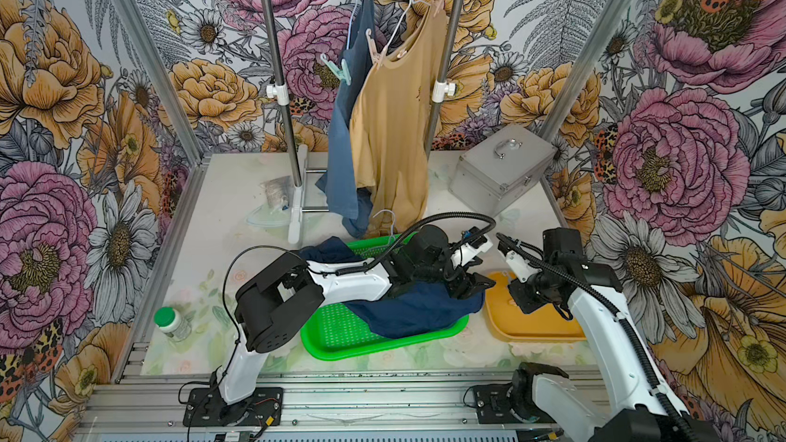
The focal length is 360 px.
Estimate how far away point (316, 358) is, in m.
0.731
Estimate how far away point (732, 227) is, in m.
0.633
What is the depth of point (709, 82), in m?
0.674
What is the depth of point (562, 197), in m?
1.138
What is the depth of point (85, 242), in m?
0.759
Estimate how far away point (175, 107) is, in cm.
109.0
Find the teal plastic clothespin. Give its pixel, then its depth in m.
(342, 73), 0.632 m
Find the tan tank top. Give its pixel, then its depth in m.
(395, 94), 0.696 m
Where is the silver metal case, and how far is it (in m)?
(490, 177), 0.971 m
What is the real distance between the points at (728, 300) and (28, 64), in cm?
130.9
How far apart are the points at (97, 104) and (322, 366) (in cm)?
77.2
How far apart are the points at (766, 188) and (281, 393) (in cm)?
95.2
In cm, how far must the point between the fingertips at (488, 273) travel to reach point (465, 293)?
9.3
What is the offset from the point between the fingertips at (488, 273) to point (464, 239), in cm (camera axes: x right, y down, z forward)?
-8.1, -8.7, -9.2
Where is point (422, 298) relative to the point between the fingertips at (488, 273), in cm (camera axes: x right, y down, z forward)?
-13.8, 6.5, 2.7
